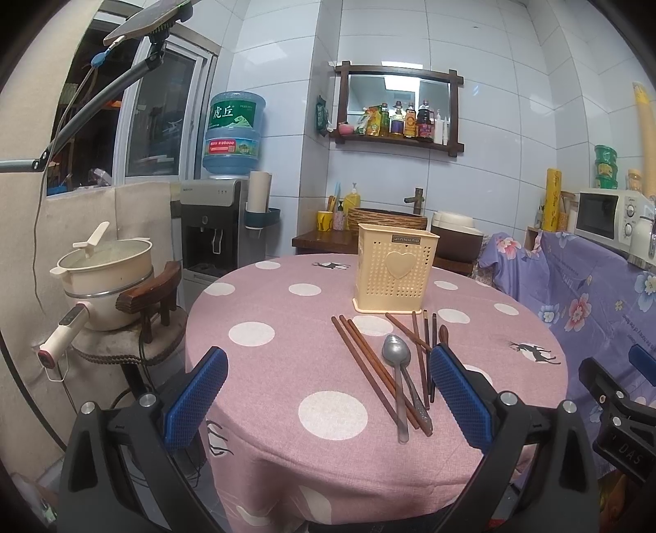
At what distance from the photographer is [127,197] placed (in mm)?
701

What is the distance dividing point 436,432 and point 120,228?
1075 millimetres

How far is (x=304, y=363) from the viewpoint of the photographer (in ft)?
1.008

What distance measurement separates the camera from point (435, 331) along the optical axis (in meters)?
0.397

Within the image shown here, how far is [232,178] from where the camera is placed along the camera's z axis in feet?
3.146

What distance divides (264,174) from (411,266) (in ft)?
2.373

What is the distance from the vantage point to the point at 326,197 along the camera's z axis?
1466mm

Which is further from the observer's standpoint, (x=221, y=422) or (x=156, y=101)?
(x=156, y=101)

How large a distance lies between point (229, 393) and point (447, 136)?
149.6 cm

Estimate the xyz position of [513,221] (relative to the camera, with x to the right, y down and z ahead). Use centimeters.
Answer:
(111.4, -32.3, 119.5)

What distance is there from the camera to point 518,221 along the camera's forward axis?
3.875 ft

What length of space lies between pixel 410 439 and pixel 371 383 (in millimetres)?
90

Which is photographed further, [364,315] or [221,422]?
[364,315]

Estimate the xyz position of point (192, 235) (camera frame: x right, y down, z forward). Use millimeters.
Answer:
(-618, -181, 1012)

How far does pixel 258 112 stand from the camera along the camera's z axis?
908 mm

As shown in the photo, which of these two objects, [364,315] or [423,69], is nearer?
[364,315]

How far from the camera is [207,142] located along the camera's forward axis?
0.892 meters

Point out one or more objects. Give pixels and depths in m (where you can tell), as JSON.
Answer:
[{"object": "round pink polka-dot table", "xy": [287, 328], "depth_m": 0.385}, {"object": "water dispenser", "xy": [222, 230]}, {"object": "cream pot", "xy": [107, 279]}, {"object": "cream perforated utensil holder", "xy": [395, 271], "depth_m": 0.435}]
